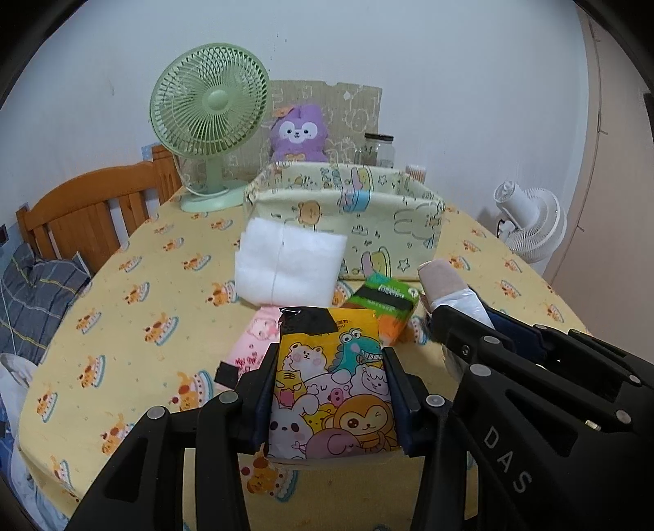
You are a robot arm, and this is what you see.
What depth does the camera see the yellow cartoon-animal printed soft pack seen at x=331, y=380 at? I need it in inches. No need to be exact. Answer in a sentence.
The z-distance from the camera to the yellow cartoon-animal printed soft pack seen at x=331, y=380 is 4 in.
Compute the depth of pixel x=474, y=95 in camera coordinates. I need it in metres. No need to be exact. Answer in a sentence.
Pixel x=474, y=95 is at a depth of 0.53 m.
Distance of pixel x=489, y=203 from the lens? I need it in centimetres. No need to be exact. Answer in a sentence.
From the lens, pixel x=489, y=203 is about 78 cm away.
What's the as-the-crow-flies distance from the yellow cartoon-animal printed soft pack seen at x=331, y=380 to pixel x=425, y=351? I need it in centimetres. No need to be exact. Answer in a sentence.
The 3D distance between the yellow cartoon-animal printed soft pack seen at x=331, y=380 and pixel x=425, y=351 comes to 14 cm.
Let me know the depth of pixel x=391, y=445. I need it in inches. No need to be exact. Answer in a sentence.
Looking through the camera, pixel x=391, y=445 is about 3 in away.
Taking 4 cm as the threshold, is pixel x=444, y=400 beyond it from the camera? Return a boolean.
True
